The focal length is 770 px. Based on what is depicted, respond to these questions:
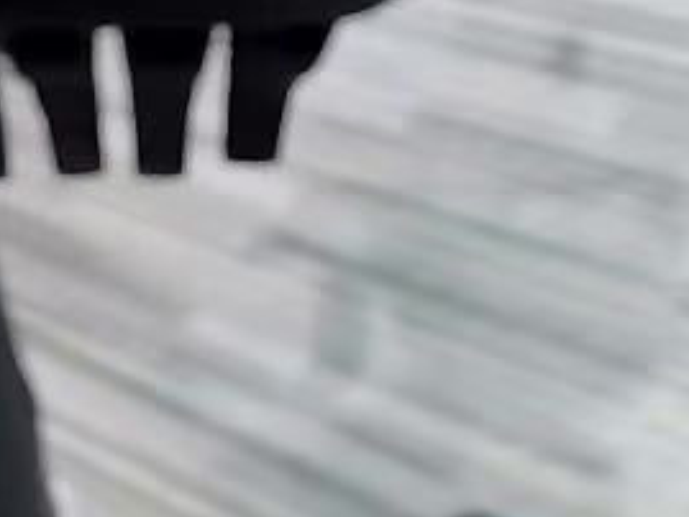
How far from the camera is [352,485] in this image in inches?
23.48

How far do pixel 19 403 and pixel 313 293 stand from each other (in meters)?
0.56

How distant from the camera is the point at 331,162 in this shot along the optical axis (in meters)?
0.64

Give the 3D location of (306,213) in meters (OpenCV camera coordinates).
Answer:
(-0.033, -0.037, 0.634)

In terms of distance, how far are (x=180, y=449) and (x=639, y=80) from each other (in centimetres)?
44.0

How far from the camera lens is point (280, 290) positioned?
0.62 metres

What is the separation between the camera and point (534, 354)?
597 millimetres

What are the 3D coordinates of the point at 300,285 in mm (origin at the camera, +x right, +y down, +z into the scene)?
(-37, 20, 624)

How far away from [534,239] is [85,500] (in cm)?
40.2

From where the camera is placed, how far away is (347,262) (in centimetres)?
62.3

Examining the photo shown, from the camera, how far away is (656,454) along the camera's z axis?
579 mm

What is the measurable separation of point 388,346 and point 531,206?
0.15 metres

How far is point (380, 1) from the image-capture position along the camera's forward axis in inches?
2.84

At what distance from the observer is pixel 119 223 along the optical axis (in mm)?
655

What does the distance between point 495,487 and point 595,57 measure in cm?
32.0

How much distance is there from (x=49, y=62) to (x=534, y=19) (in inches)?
23.24

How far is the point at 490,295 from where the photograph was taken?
1.990ft

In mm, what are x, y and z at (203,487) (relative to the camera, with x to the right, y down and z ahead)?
(-111, 176, 609)
